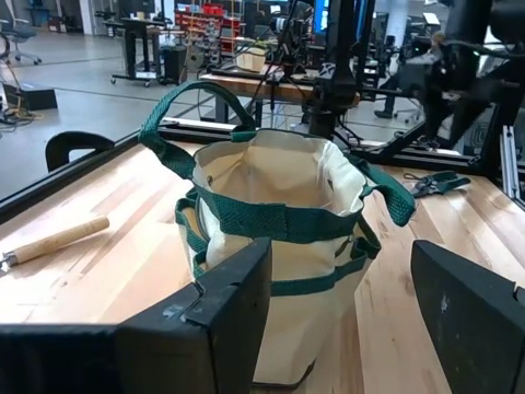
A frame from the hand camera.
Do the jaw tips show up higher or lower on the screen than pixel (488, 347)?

In the photo, the jaw tips appear higher than pixel (488, 347).

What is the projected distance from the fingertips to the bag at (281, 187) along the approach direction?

Estimated 269 mm.

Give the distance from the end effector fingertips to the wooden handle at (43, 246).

approx 389 mm

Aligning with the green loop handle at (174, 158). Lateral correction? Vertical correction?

Adjust 98 mm to the left and 4 mm up.

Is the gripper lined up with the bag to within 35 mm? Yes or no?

No.

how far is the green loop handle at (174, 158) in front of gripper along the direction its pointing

About 123 mm along the axis.

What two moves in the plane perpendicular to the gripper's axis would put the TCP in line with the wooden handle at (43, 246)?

In the end effector's frame, pointing the fingers straight at the wooden handle at (43, 246) calls for a shift of 292 mm to the left and 115 mm down.

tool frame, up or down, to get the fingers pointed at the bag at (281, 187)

To aim directly at the bag at (281, 187), the end effector must shift, in its own frame, down.

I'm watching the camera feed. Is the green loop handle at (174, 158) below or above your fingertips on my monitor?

The green loop handle at (174, 158) appears above the fingertips in the image.

